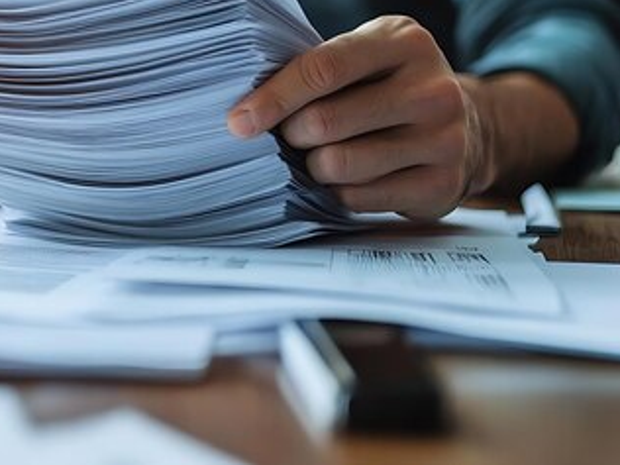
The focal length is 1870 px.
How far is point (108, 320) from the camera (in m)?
0.835
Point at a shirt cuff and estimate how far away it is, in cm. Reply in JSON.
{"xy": [575, 77], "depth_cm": 129.3}
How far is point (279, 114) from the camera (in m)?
0.941
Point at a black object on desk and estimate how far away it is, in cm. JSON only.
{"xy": [361, 377], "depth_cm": 75.4}
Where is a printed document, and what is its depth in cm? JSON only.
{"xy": [369, 271], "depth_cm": 91.2}
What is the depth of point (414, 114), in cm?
99.3
